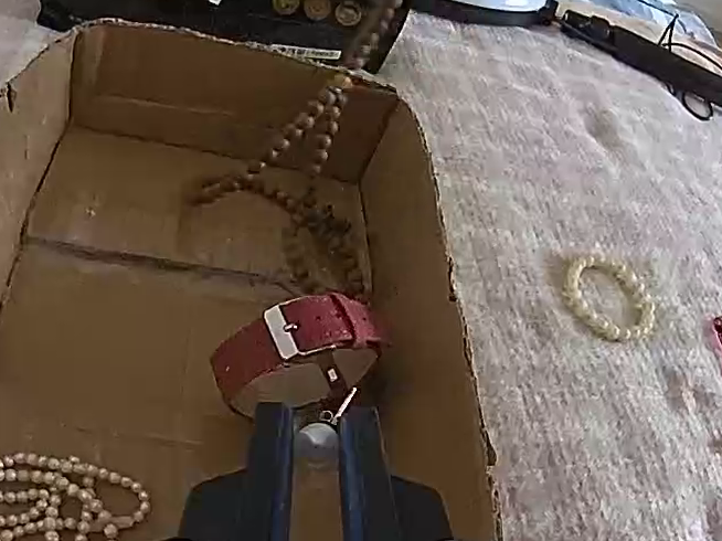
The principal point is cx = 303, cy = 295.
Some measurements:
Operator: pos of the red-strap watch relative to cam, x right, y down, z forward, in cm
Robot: [-0.2, 3.0, 21.1]
